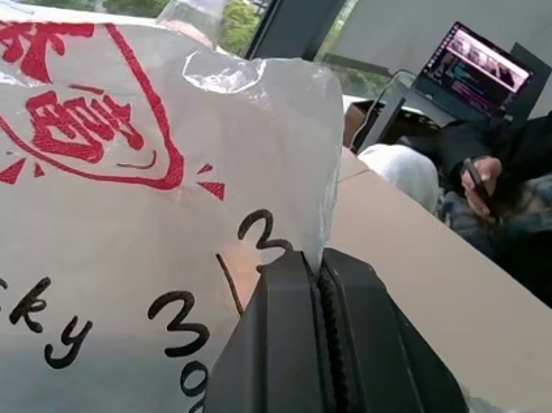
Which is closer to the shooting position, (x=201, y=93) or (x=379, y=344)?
(x=379, y=344)

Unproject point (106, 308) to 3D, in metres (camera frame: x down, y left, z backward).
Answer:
(0.021, 0.034, -0.102)

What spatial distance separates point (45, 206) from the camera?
113 millimetres

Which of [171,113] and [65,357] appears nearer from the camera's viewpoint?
[65,357]

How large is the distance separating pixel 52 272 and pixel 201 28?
39.7 centimetres

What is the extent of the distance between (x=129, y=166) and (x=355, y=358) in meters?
0.079

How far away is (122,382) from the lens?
9.4 cm

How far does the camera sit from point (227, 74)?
5.34 inches

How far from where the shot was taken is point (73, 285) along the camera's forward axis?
0.104 m

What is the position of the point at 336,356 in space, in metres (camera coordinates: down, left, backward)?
(0.021, -0.008, -0.070)

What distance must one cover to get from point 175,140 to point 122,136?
0.045 feet

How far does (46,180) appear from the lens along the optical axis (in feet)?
0.385

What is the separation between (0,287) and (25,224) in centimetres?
1.5

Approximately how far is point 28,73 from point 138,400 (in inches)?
3.57

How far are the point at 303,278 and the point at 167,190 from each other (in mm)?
49

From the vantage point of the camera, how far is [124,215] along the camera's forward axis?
0.116 metres

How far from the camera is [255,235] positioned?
110 mm

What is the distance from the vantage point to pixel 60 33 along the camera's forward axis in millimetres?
141

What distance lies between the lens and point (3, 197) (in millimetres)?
112

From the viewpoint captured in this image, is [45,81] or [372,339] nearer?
[372,339]

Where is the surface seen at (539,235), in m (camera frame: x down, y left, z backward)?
(0.052, -0.469, -0.929)
